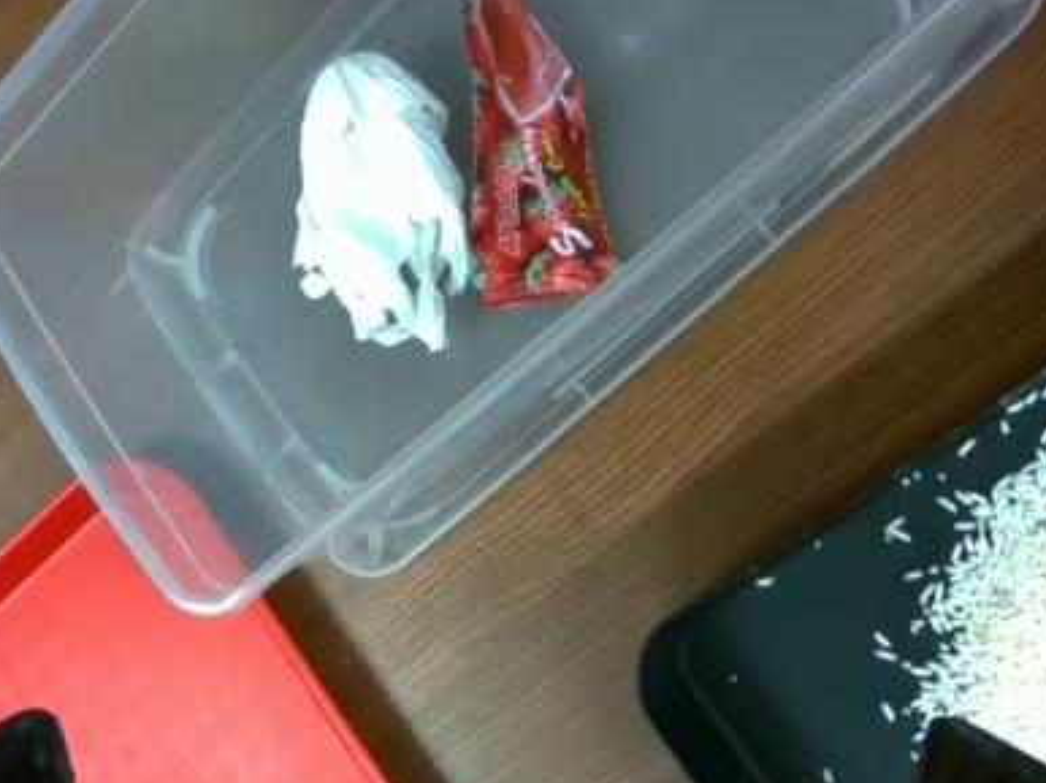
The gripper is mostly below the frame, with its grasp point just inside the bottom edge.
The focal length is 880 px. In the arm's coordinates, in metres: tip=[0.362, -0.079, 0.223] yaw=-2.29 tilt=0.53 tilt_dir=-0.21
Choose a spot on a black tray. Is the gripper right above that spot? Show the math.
Black tray: at (765, 681)
Where the gripper would land: (673, 550)
Error right in the image ≈ 0.031 m
Error up in the image ≈ -0.045 m
Image right, in the arm's axes = (cos(yaw), sin(yaw)) = (cos(-2.29), sin(-2.29)) = (-0.659, -0.752)
Image up, in the arm's axes = (-sin(yaw), cos(yaw)) = (0.752, -0.659)
Move = error right × image right + error up × image up = 0.031 × (-0.659, -0.752) + (-0.045) × (0.752, -0.659) = (-0.054, 0.006) m
New position = tip + move = (0.362, -0.079) + (-0.054, 0.006) = (0.308, -0.073) m
Length of the move = √((-0.054)² + 0.006²) = 0.054 m
Lined up (within 0.02 m)? 0.054 ≥ 0.02, so no
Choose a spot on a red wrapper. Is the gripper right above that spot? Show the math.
Red wrapper: at (543, 242)
Where the gripper would land: (673, 550)
Error right in the image ≈ -0.043 m
Error up in the image ≈ 0.110 m
Image right, in the arm's axes = (cos(yaw), sin(yaw)) = (cos(-2.29), sin(-2.29)) = (-0.659, -0.752)
Image up, in the arm's axes = (-sin(yaw), cos(yaw)) = (0.752, -0.659)
Move = error right × image right + error up × image up = -0.043 × (-0.659, -0.752) + 0.110 × (0.752, -0.659) = (0.111, -0.040) m
New position = tip + move = (0.362, -0.079) + (0.111, -0.040) = (0.473, -0.119) m
Length of the move = √(0.111² + (-0.040)²) = 0.118 m
Lined up (within 0.02 m)? 0.118 ≥ 0.02, so no
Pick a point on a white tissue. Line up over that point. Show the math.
White tissue: at (380, 182)
Where the gripper would land: (673, 550)
Error right in the image ≈ -0.100 m
Error up in the image ≈ 0.133 m
Image right, in the arm's axes = (cos(yaw), sin(yaw)) = (cos(-2.29), sin(-2.29)) = (-0.659, -0.752)
Image up, in the arm's axes = (-sin(yaw), cos(yaw)) = (0.752, -0.659)
Move = error right × image right + error up × image up = -0.100 × (-0.659, -0.752) + 0.133 × (0.752, -0.659) = (0.166, -0.012) m
New position = tip + move = (0.362, -0.079) + (0.166, -0.012) = (0.528, -0.091) m
Length of the move = √(0.166² + (-0.012)²) = 0.166 m
Lined up before the move (within 0.02 m)? 0.166 ≥ 0.02, so no
